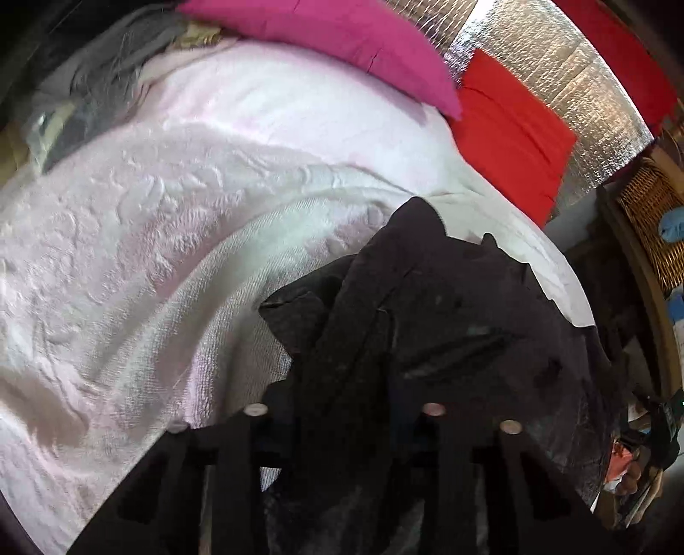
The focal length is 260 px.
How far does the white textured bedspread @ x=141, y=238 lie from the point of view of this shot? Answer in a sentence.
Answer: The distance between the lens and the white textured bedspread @ x=141, y=238 is 14.6 centimeters.
How far is point x=214, y=337 from point x=229, y=156? Answer in a sentence.
Answer: The estimated distance from point x=229, y=156 to point x=214, y=337 is 19.0 centimeters.
Of point x=338, y=456 and point x=558, y=283, which lies nearer to the camera? Answer in a sentence.
Answer: Measured from the camera, the closer of point x=338, y=456 and point x=558, y=283 is point x=338, y=456.
Where in the image can you see a red cushion?
Answer: x=513, y=132
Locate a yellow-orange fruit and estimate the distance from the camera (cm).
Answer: The camera can't see the yellow-orange fruit from here.
